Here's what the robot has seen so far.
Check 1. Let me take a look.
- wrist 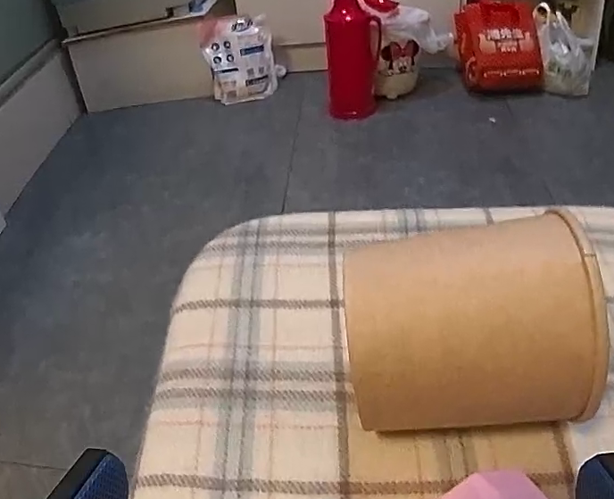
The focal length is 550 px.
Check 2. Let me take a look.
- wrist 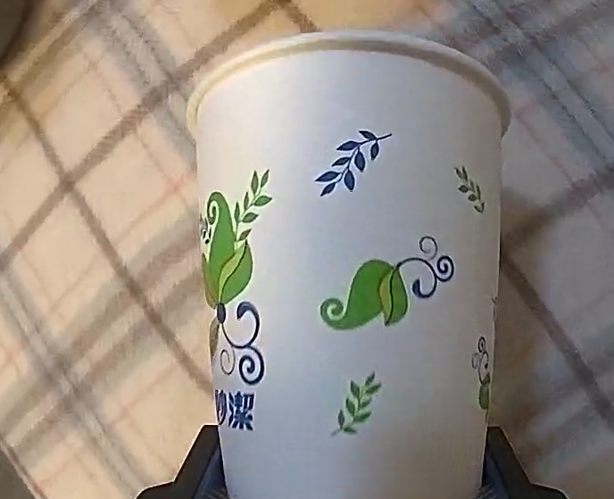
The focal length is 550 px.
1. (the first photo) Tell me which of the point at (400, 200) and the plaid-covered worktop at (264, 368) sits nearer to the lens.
the plaid-covered worktop at (264, 368)
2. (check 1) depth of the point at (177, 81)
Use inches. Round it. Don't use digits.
sixty-six inches
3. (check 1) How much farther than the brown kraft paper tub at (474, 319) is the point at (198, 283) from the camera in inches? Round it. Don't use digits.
five inches
